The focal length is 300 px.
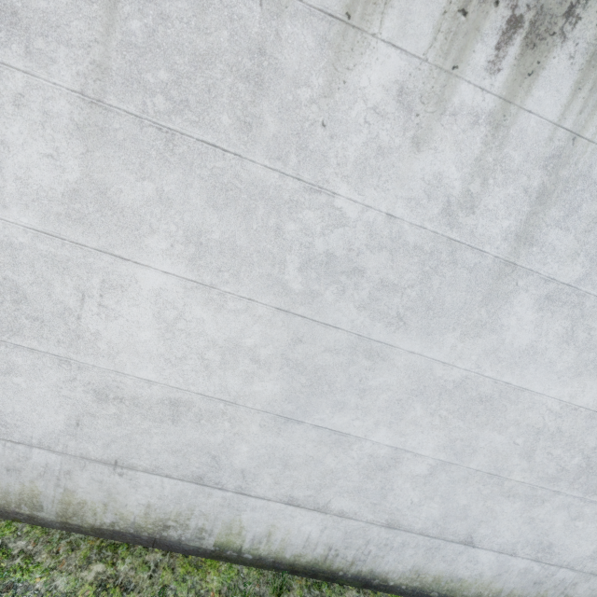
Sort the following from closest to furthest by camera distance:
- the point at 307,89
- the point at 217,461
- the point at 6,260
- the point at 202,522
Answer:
the point at 307,89 < the point at 6,260 < the point at 217,461 < the point at 202,522

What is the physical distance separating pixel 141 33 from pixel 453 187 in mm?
3270

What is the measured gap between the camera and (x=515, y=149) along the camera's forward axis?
3.06 metres

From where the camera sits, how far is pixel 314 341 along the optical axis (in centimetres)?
351

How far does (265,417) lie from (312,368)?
880 mm

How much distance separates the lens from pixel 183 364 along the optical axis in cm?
350

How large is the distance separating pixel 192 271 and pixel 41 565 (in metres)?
4.13

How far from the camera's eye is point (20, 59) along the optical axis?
2631 millimetres

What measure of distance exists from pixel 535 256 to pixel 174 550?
20.0ft

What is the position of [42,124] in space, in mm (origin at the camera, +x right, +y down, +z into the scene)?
(-2377, -1615, 2771)

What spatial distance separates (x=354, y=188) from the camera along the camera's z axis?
10.1ft

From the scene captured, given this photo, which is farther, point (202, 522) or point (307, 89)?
point (202, 522)

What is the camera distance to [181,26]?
263cm

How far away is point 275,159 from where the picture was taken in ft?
9.71

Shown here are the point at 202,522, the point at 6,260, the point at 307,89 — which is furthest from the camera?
the point at 202,522

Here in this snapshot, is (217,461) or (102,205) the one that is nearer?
(102,205)

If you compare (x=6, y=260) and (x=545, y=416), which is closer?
(x=6, y=260)

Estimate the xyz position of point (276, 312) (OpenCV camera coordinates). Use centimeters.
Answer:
(-25, 15, 339)

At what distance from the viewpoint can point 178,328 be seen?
11.1 feet

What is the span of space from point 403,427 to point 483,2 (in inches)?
179

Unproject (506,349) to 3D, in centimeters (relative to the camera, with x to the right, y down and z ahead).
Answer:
(256, 63, 368)

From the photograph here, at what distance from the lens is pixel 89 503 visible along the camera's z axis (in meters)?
3.97

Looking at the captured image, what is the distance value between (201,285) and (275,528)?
364 cm
